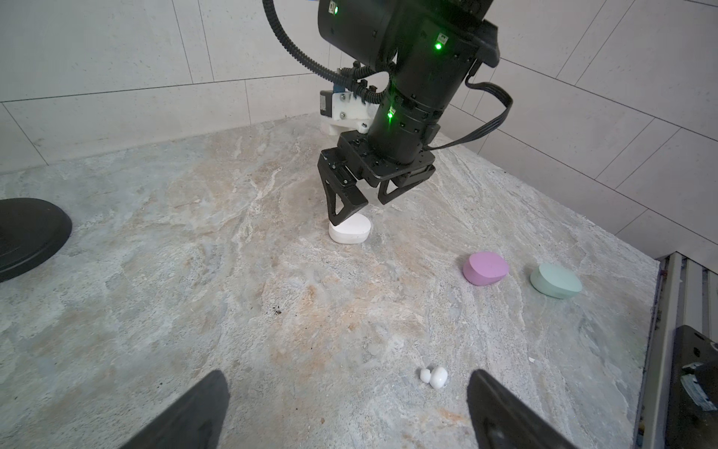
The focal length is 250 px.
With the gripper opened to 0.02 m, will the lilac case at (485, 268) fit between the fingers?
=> No
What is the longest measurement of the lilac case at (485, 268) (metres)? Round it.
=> 0.07 m
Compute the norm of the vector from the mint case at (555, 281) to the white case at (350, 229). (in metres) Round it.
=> 0.29 m
